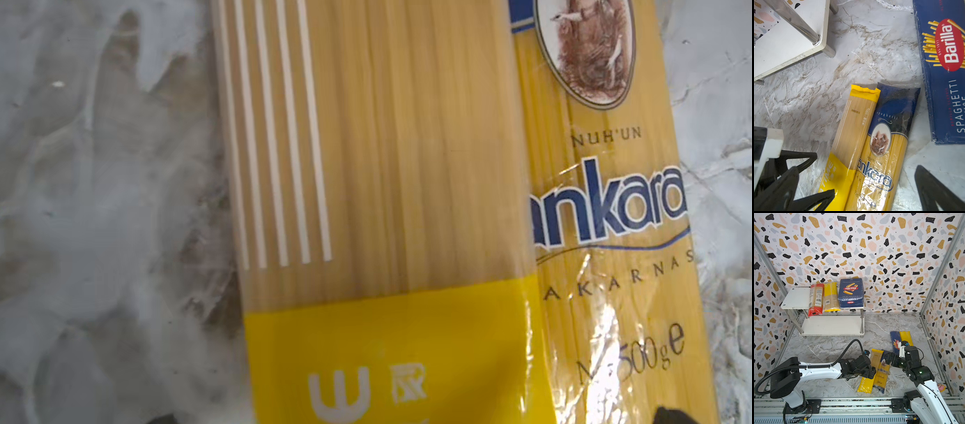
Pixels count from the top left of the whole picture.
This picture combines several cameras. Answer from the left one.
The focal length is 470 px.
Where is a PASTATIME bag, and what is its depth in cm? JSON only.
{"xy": [376, 63], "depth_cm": 12.6}
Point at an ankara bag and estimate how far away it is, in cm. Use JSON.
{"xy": [594, 187], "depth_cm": 14.7}
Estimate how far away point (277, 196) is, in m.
0.12
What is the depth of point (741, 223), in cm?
20.3
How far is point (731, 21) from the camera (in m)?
0.21
